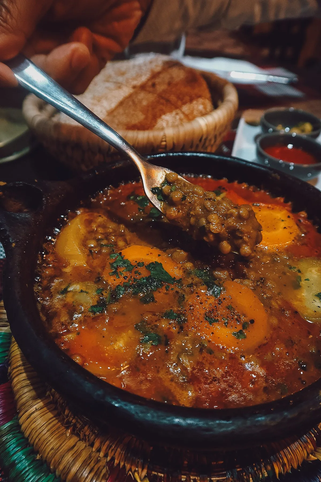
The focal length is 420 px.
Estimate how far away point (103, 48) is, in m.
0.384
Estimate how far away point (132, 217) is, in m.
0.308
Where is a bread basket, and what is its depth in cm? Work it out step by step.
Position in the image: (144, 142)
Endpoints: (40, 140), (233, 117)
Span in pixels = sqrt((233 - 40)**2 + (140 - 117)**2) = 194 px
Physical span ~ 17.3 cm
Depth = focal length * physical span / span in pixels = 420 * 17.3 / 194 = 37.5 cm
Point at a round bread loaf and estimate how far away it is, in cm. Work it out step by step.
Position in the image: (146, 95)
Endpoints: (58, 113), (208, 92)
Span in pixels = sqrt((208 - 58)**2 + (113 - 92)**2) = 151 px
Physical span ~ 15.6 cm
Depth = focal length * physical span / span in pixels = 420 * 15.6 / 151 = 43.4 cm
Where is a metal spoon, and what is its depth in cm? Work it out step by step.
Position in the image: (84, 119)
Endpoints: (10, 60), (185, 181)
Span in pixels = sqrt((185 - 10)**2 + (181 - 60)**2) = 213 px
Physical span ~ 14.6 cm
Depth = focal length * physical span / span in pixels = 420 * 14.6 / 213 = 28.8 cm
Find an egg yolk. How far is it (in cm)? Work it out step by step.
Position in the image: (228, 317)
Endpoints: (186, 307), (266, 327)
Span in pixels = sqrt((266 - 186)**2 + (327 - 307)**2) = 82 px
Physical span ~ 4.7 cm
Depth = focal length * physical span / span in pixels = 420 * 4.7 / 82 = 24.1 cm
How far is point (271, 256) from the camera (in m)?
0.282
